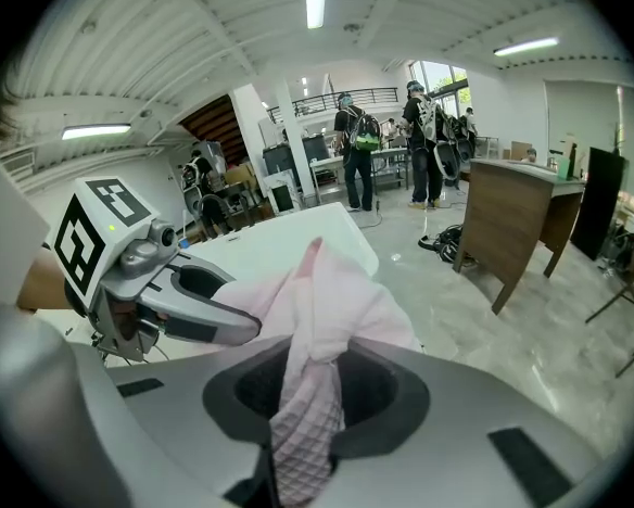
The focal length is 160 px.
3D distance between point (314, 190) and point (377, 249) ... 1.95 metres
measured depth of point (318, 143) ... 2.74 metres
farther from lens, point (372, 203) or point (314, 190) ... point (314, 190)
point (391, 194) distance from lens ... 2.60 metres
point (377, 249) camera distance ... 1.40 metres
